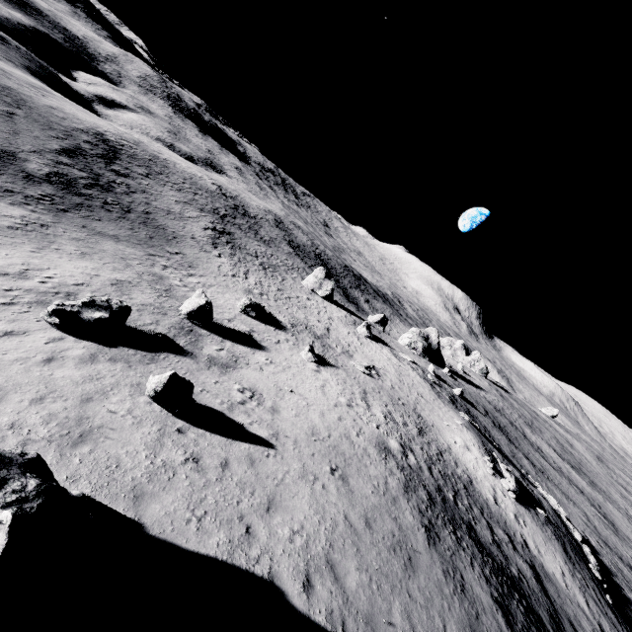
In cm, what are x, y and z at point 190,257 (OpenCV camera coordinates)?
(-1534, -716, 3850)

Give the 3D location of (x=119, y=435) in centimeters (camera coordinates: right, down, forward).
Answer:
(-595, 364, 959)

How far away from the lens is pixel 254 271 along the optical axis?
48156 mm

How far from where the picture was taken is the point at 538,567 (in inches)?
747

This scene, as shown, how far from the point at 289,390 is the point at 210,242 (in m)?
34.6

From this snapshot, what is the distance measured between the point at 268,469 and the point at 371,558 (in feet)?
14.6

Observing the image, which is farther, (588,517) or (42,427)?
(588,517)

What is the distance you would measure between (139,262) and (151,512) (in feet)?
85.6

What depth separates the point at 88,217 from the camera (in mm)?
29688

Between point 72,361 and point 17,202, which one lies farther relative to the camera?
point 17,202

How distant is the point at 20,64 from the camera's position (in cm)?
7675

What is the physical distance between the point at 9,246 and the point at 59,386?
45.3ft

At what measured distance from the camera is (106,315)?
576 inches

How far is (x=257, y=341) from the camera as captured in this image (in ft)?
83.9

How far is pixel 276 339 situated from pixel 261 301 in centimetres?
1126

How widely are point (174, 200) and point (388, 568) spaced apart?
53.3 meters

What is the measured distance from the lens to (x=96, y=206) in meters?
32.2

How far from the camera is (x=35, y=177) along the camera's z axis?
28.8m

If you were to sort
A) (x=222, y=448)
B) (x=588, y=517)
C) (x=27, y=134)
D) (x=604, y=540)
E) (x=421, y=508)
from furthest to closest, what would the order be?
(x=588, y=517) > (x=604, y=540) > (x=27, y=134) > (x=421, y=508) > (x=222, y=448)

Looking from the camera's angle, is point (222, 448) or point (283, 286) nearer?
point (222, 448)

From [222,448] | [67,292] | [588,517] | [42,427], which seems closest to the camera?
[42,427]

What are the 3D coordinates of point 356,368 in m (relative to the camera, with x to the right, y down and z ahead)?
(4.19, 5.41, 32.34)

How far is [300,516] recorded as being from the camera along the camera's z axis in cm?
1026
